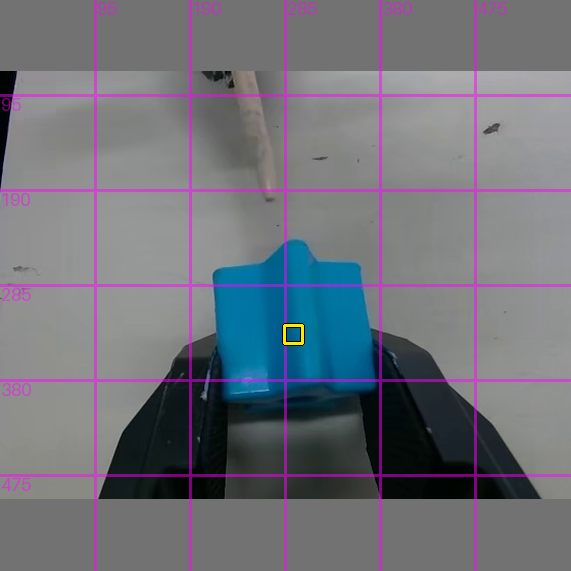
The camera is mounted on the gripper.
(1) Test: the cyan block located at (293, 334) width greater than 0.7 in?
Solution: yes
